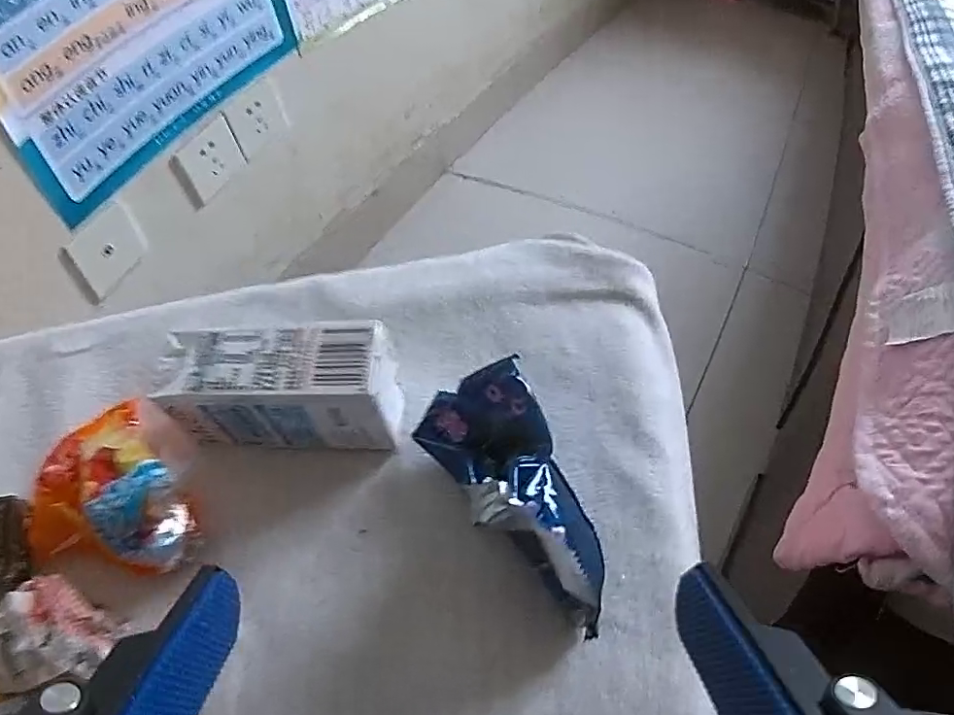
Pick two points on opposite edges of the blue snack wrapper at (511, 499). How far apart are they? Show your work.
Real size ≈ 10.0 cm
Endpoints: (458, 383), (558, 600)
Size in the image = √((558 − 458)² + (600 − 383)²) = 239 px
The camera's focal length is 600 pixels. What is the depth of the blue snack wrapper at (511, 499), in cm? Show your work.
Distance = focal length × real size / size in the image = 600 × 10.0 / 239 = 25.1 cm
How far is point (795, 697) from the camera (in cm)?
6.7
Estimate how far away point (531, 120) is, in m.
1.168
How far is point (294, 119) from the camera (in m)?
0.749
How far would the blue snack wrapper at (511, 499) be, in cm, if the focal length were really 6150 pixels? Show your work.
Distance = focal length × real size / size in the image = 6150 × 10.0 / 239 = 257.3 cm
